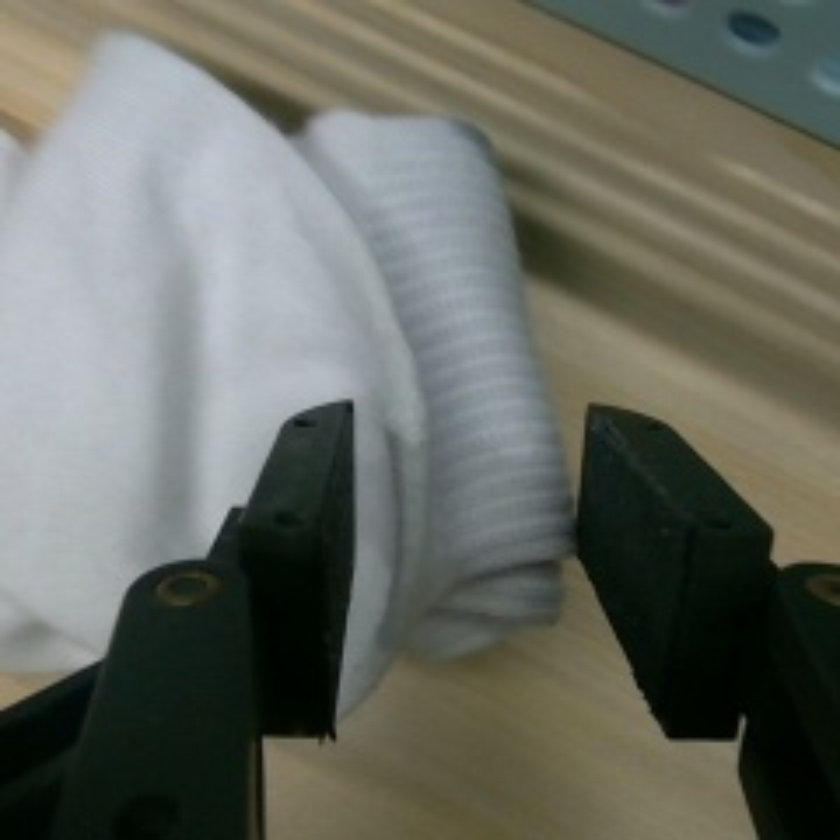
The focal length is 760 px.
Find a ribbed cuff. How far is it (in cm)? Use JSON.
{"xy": [470, 390], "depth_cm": 11.3}
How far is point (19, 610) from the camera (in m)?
0.130
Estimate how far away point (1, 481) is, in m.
0.128
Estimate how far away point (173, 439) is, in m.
0.123
